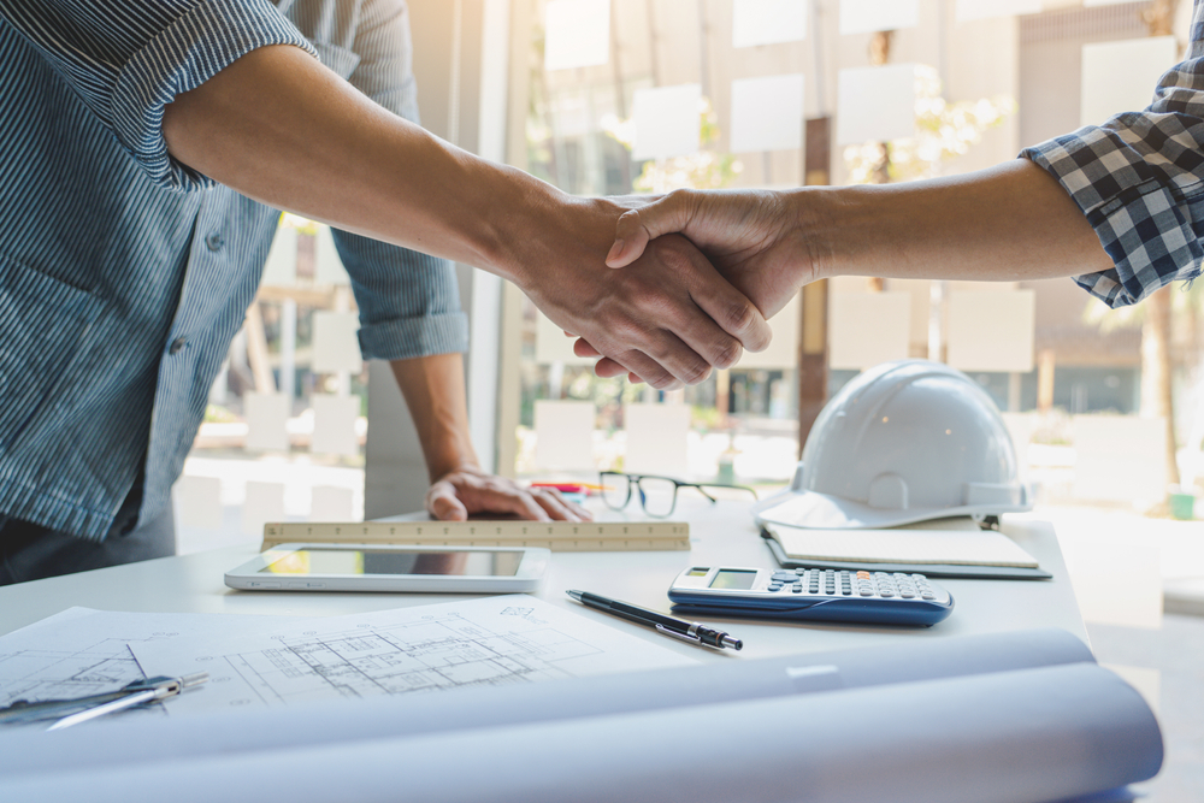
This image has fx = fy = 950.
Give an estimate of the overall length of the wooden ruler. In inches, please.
12.7 inches.
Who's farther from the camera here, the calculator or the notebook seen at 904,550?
The notebook.
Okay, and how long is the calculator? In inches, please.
6.1 inches.
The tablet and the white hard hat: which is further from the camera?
The white hard hat.
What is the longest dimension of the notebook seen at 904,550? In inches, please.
7.5 inches.
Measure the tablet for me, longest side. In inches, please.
7.9 inches.
